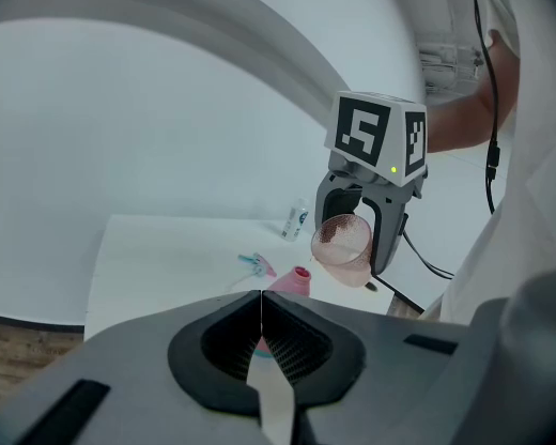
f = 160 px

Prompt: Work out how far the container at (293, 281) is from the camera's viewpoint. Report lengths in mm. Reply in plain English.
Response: Approximately 201 mm.

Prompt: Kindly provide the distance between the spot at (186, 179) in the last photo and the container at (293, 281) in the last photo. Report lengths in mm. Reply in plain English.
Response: It's about 504 mm.

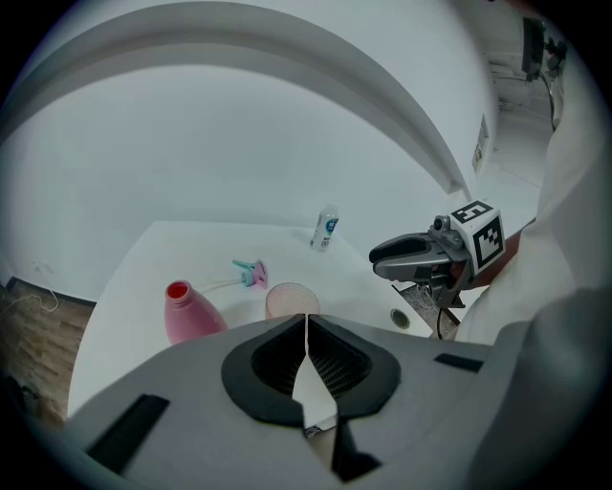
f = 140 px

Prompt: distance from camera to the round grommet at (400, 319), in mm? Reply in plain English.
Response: The round grommet at (400, 319) sits about 341 mm away.

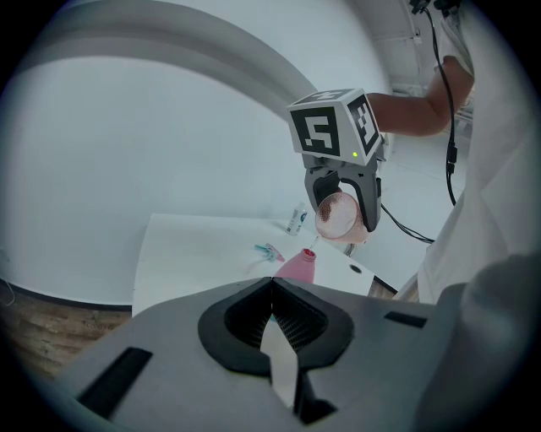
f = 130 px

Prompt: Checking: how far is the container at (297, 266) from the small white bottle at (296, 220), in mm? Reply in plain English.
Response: Around 443 mm.

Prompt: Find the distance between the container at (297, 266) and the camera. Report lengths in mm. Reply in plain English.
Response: Maybe 199 mm.

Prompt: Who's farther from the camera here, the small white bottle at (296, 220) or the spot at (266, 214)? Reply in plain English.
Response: The spot at (266, 214) is farther.

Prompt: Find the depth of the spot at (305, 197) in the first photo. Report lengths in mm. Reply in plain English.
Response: The spot at (305, 197) in the first photo sits about 970 mm away.

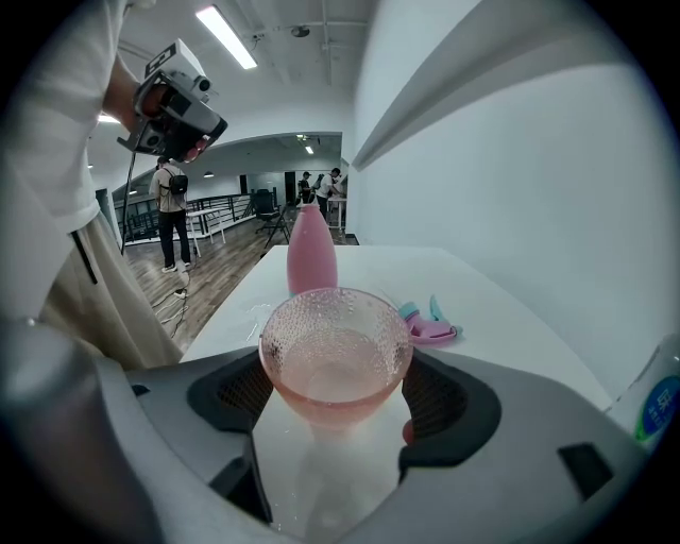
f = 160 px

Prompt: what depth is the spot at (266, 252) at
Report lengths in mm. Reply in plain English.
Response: Somewhere near 2672 mm.

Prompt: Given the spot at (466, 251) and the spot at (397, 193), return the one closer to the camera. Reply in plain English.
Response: It's the spot at (466, 251).

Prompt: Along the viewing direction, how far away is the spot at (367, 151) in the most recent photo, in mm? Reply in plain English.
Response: 1789 mm or so.

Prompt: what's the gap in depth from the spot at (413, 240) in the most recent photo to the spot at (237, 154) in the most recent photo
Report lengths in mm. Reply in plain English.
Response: Looks like 2990 mm.

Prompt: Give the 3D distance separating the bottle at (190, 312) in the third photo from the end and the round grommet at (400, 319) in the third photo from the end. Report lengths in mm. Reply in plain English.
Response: About 463 mm, straight-line.

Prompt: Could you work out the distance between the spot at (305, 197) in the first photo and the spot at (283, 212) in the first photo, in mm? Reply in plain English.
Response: Around 179 mm, point to point.

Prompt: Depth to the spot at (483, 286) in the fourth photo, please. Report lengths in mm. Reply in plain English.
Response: 305 mm from the camera.

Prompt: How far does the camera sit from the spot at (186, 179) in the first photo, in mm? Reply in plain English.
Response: Maybe 498 mm.

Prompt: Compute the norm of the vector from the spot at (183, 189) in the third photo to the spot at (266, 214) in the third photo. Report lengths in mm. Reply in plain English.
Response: Roughly 477 mm.

